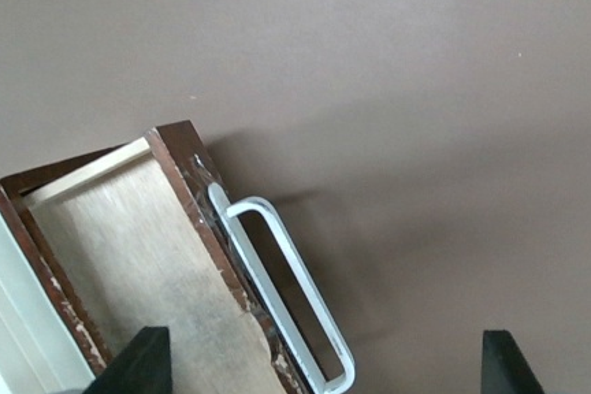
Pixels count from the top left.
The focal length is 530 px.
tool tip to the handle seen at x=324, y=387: 26.2cm.
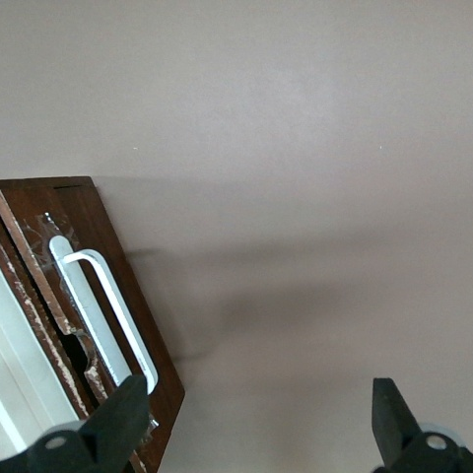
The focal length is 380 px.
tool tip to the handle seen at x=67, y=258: 29.6cm.
